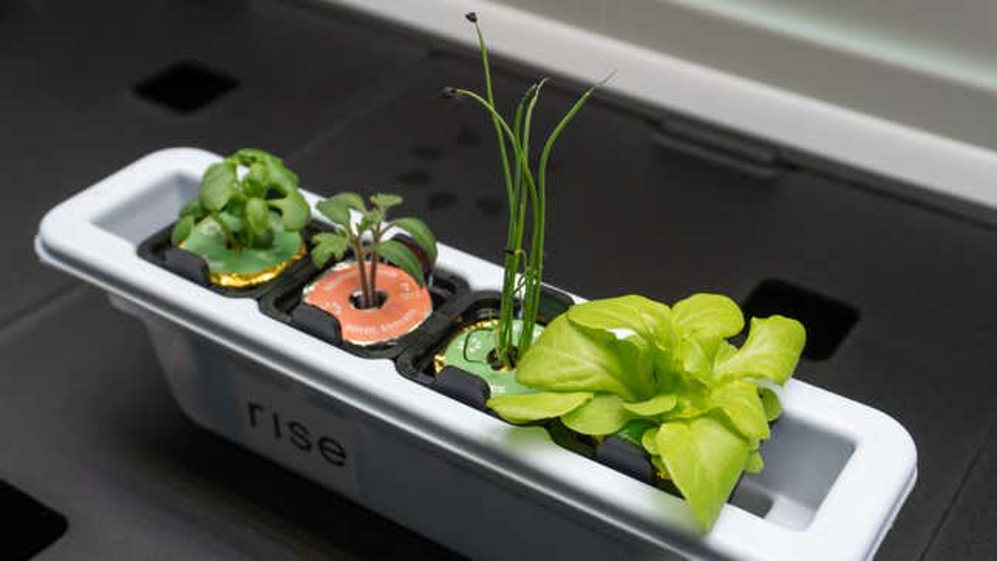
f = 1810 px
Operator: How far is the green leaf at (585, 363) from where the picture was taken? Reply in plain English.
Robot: 48.9 centimeters from the camera.
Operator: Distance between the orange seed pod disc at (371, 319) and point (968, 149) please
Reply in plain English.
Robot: Approximately 27.1 centimeters.
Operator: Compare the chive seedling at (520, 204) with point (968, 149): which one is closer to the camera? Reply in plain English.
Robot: the chive seedling at (520, 204)
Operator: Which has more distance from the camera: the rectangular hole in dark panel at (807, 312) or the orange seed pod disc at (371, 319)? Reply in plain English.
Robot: I think the rectangular hole in dark panel.
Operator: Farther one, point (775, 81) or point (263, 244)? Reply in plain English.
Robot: Point (775, 81) is the farther one.
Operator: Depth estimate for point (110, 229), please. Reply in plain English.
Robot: 57.3 centimeters.
